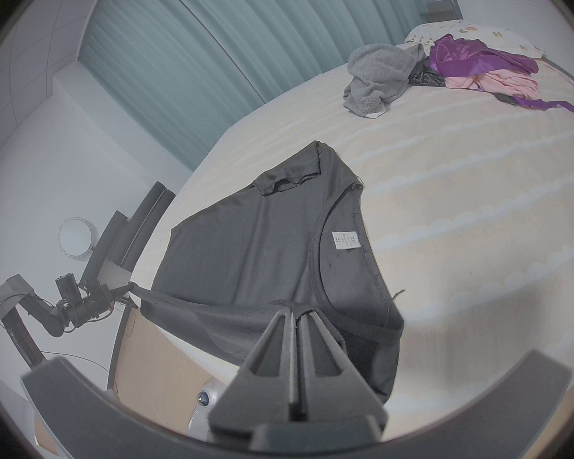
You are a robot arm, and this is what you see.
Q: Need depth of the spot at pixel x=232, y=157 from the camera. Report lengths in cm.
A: 65.3
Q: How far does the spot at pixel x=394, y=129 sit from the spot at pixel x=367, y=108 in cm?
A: 8.5
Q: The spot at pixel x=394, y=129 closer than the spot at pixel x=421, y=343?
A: no
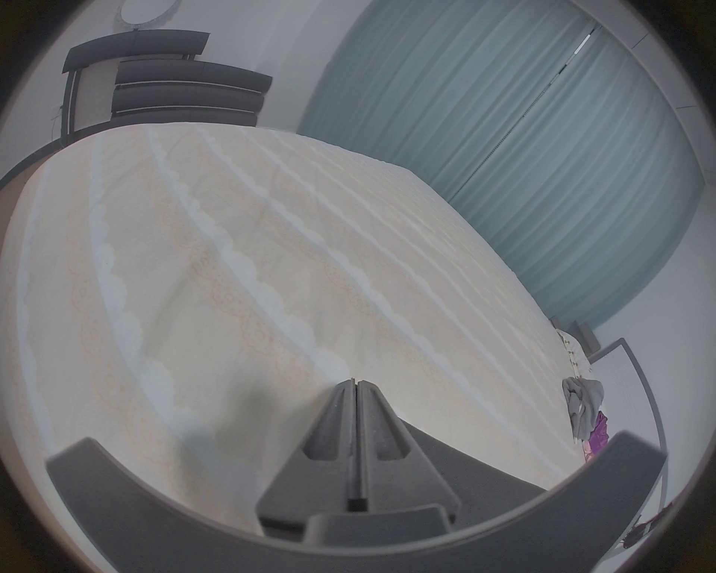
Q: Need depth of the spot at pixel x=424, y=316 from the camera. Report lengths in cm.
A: 19.3
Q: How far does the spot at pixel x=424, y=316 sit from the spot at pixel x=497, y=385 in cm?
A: 13.9
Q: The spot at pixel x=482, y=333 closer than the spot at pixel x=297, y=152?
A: yes
